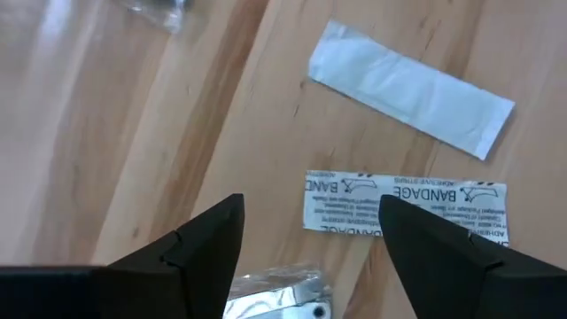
### In the camera's view, shifting the gripper which way, right or left, would widen the sideways gap to the plain sachet at x=409, y=90?
left

### If a crop mistakenly cut the plain sachet at x=409, y=90 out of the photo, which half was removed, right or left?
right

